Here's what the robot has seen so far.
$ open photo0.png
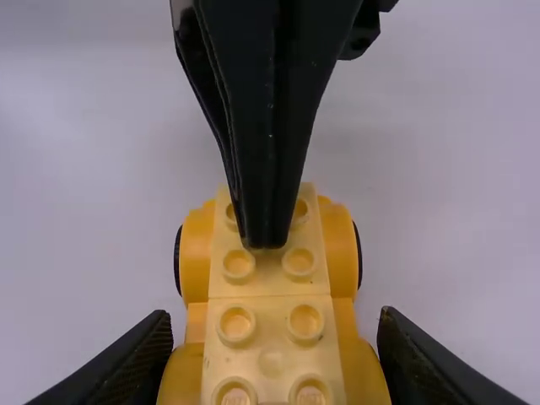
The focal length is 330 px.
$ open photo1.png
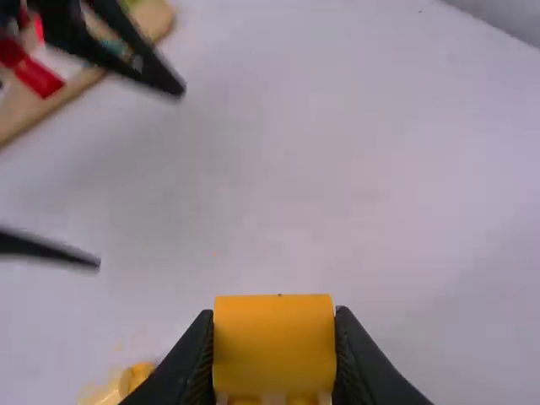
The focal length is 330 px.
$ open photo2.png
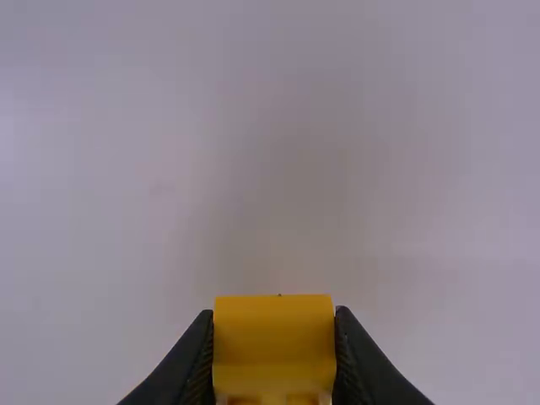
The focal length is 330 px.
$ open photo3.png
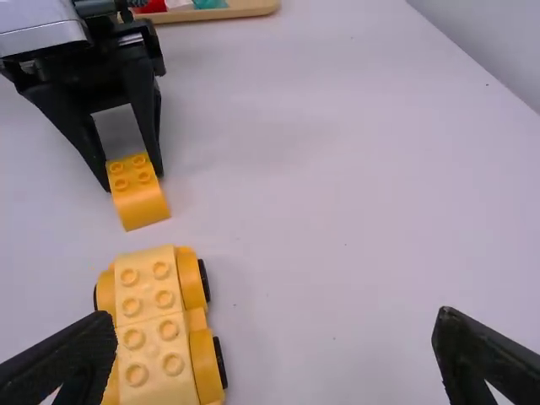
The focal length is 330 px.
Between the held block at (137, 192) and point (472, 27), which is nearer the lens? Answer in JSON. {"estimate": "held block at (137, 192)"}
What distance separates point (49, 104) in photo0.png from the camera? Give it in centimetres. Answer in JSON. {"estimate_cm": 20.0}
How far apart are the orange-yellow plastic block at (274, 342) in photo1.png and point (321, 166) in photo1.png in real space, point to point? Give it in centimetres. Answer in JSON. {"estimate_cm": 19.7}
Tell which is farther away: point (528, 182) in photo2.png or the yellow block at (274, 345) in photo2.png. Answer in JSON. {"estimate": "point (528, 182) in photo2.png"}
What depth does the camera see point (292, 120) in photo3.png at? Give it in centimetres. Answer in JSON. {"estimate_cm": 31.5}
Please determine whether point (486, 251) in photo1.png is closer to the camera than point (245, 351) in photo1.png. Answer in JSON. {"estimate": false}
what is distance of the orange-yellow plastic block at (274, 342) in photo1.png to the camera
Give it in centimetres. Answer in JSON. {"estimate_cm": 8.4}
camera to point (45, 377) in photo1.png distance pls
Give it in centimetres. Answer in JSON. {"estimate_cm": 24.4}
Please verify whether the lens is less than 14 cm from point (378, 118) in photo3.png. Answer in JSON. {"estimate": false}
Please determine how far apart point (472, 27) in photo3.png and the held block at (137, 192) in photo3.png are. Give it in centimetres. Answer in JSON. {"estimate_cm": 46.2}
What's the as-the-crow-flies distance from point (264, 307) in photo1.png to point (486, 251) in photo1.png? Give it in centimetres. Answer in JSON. {"estimate_cm": 18.6}
